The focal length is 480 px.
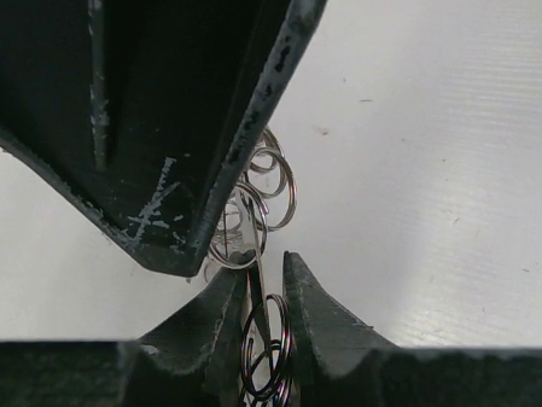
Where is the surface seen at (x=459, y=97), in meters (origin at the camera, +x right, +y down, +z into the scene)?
(0.102, -0.057, 0.255)

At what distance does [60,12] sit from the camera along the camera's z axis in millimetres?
63

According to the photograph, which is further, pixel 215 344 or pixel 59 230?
pixel 59 230

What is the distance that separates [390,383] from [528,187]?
0.736 ft

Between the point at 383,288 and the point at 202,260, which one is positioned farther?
the point at 383,288

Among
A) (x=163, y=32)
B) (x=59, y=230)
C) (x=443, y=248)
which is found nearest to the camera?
(x=163, y=32)

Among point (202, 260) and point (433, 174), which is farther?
point (433, 174)

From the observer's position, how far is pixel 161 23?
63mm

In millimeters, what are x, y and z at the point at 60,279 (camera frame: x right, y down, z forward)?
(-127, 46, 285)

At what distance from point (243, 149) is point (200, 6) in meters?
0.024

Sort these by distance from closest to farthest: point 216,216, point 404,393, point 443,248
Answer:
point 404,393 → point 216,216 → point 443,248

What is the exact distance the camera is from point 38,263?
294mm

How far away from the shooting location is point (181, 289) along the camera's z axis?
0.259 metres

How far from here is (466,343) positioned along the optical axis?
0.208 m

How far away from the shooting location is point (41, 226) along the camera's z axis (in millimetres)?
305

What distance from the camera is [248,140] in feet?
0.248

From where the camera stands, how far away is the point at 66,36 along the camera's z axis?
6.6 cm

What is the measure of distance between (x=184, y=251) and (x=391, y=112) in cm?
19.4

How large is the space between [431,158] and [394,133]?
0.99 inches

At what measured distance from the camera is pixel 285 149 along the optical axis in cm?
27.5

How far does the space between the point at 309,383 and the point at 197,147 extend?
0.137 feet

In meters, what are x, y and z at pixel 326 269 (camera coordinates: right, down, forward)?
(0.028, 0.034, 0.240)
